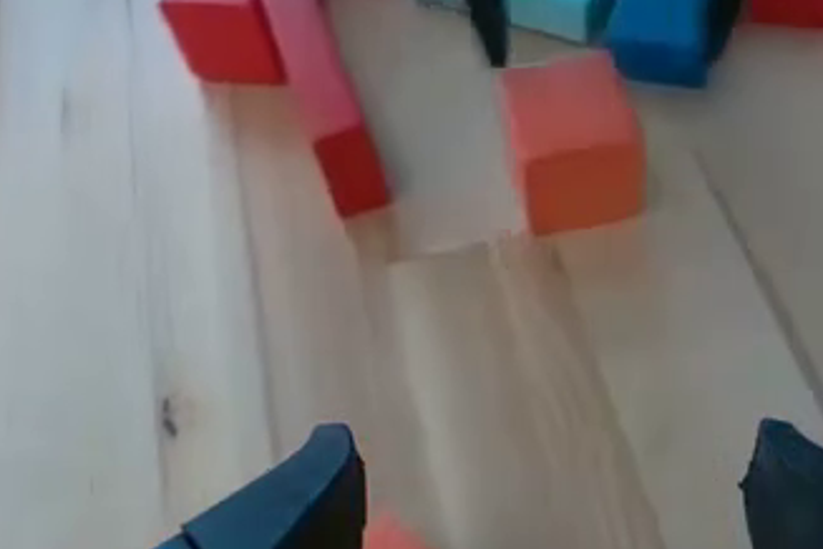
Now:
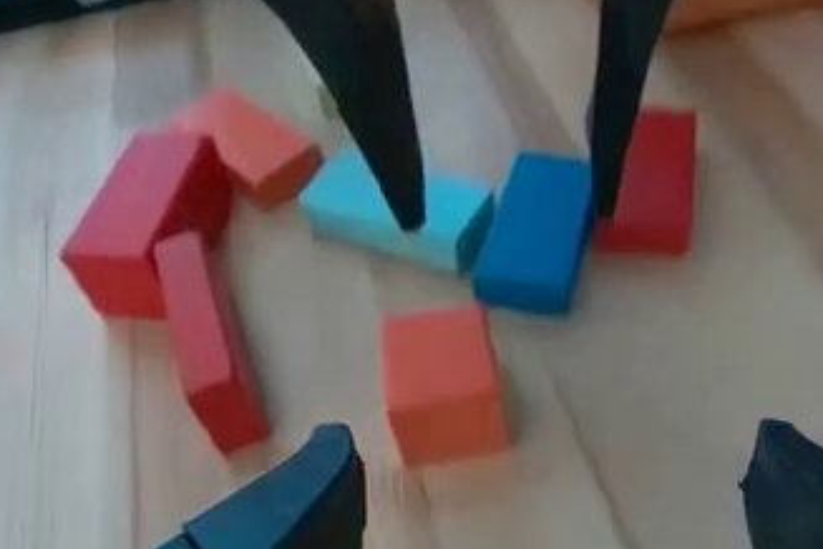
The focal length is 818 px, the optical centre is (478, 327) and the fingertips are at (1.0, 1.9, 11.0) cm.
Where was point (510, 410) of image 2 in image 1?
[648, 175]
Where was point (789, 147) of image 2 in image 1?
out of view
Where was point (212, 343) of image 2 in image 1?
[332, 92]
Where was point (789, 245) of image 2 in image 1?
out of view
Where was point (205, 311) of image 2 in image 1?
[321, 60]
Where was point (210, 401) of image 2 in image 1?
[333, 151]
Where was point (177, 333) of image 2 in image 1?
[290, 83]
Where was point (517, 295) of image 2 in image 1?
[652, 62]
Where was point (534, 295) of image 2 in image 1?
[672, 62]
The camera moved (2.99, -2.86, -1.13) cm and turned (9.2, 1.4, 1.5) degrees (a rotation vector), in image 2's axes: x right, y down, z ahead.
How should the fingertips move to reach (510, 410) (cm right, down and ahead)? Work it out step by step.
In image 1: (648, 175)
Lens distortion: small
With the camera's turn undone = (648, 175) rotated by (-9.2, -1.4, -1.5) degrees = (622, 304)
Shift in x = 622 - 510 = 112 px
Pixels from centre = 622 - 478 = 144 px
Depth = (focal length · move right - pixels from centre · move ahead) / shift = (818 · 2.99 - 144 · (-1.13)) / 112 = (2445.82 - (-162.72)) / 112 = 2608.54 / 112 = 23.3 cm
Right of the camera = (x - centre x) · depth / focal length = (510 - 478) · 23.3 / 818 = 0.9 cm
Down from the camera = (y - centre y) · depth / focal length = (410 - 327) · 23.3 / 818 = 2.4 cm
Offset = (right, down, depth) - fingertips = (0.9, 2.4, 23.3) - (1.0, 1.9, 11.0) = (-0.1, 0.5, 12.3) cm
Would the fingertips close on that exact spot? no
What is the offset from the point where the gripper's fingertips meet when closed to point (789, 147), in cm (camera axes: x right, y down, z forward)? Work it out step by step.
In image 1: out of view, so can't triangulate
Depth ≈ 29.6 cm
Right of the camera = (x - centre x) · depth / focal length = (789 - 478) · 29.6 / 818 = 11.3 cm
Down from the camera = (y - centre y) · depth / focal length = (147 - 327) · 29.6 / 818 = -6.5 cm
Offset = (right, down, depth) - fingertips = (11.3, -6.5, 29.6) - (1.0, 1.9, 11.0) = (10.3, -8.4, 18.6) cm
Would the fingertips close on that exact spot? no
